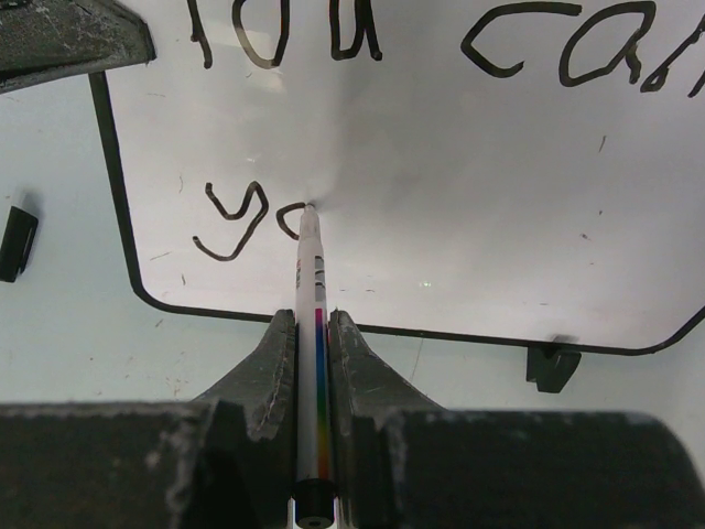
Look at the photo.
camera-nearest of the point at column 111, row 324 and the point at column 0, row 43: point at column 0, row 43
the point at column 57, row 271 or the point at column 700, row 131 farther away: point at column 57, row 271
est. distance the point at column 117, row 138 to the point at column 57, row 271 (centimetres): 12
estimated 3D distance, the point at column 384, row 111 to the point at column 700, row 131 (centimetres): 12
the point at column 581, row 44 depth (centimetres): 16
